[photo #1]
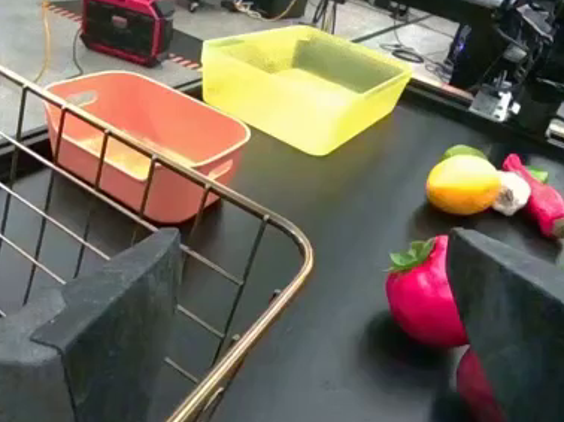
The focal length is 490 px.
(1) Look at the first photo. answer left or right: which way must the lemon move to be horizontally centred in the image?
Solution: left
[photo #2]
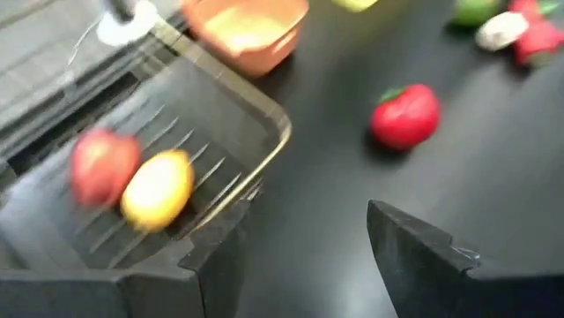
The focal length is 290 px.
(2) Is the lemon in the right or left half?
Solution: left
